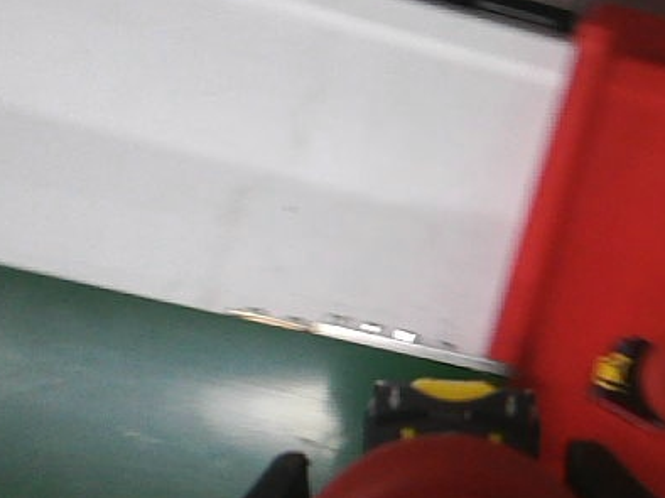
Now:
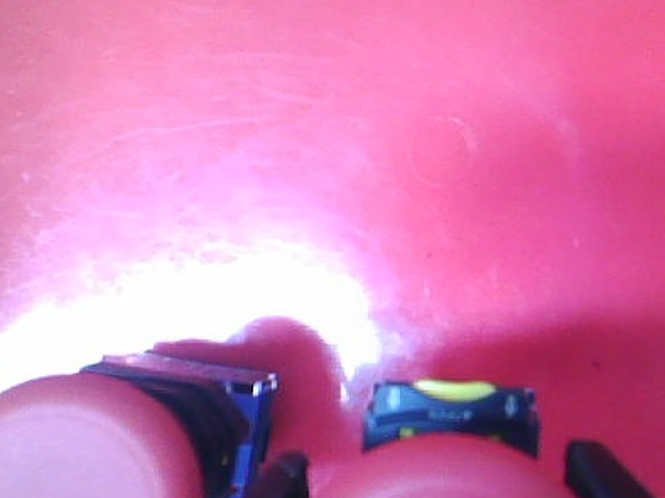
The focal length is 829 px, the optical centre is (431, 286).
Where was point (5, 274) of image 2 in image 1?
[575, 290]
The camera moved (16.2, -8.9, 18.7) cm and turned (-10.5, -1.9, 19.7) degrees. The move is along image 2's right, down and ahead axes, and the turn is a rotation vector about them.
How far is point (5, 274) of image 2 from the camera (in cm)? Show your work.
Same point in image 1: (575, 290)
Lens distortion: small
Corrected for the turn = (575, 290) rotated by (10.5, 1.9, -19.7) degrees = (573, 84)
Shift in x = 573 - 5 = 568 px
Pixels from centre = 573 - 431 = 142 px
Depth = (focal length · move right - pixels from centre · move ahead) / shift = (829 · 16.2 - 142 · 18.7) / 568 = (13429.8 - 2655.4) / 568 = 10774.4 / 568 = 19.0 cm
